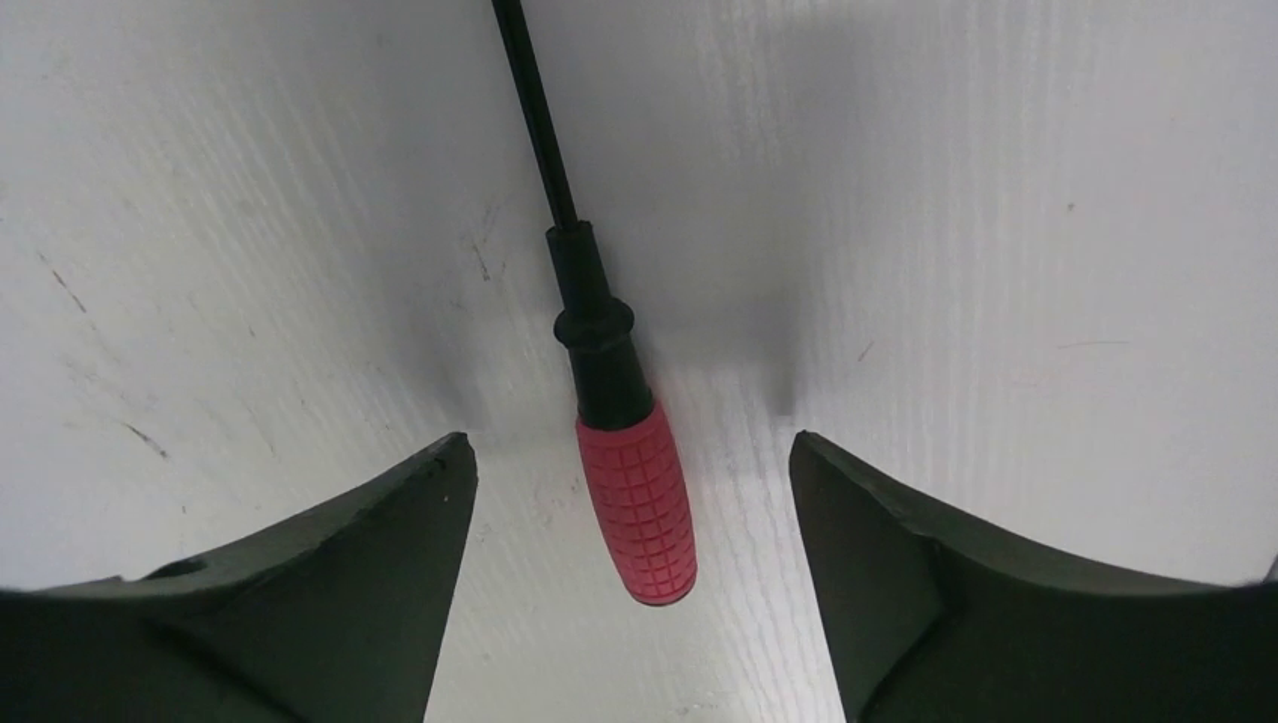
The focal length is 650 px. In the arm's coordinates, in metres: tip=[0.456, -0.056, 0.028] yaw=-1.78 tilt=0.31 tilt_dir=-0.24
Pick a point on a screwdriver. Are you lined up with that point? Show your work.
Screwdriver: pixel (632, 497)
Where the gripper would land: (634, 442)
Gap right in the image ≈ -0.001 m
Gap up in the image ≈ -0.005 m
Image right, in the arm's axes = (cos(yaw), sin(yaw)) = (cos(-1.78), sin(-1.78)) = (-0.208, -0.978)
Image up, in the arm's axes = (-sin(yaw), cos(yaw)) = (0.978, -0.208)
Move = gap right × image right + gap up × image up = -0.001 × (-0.208, -0.978) + (-0.005) × (0.978, -0.208) = (-0.005, 0.002) m
New position = tip + move = (0.456, -0.056) + (-0.005, 0.002) = (0.451, -0.054) m
Length of the move = √((-0.005)² + 0.002²) = 0.005 m
Lined up (within 0.02 m)? 0.005 < 0.02, so yes
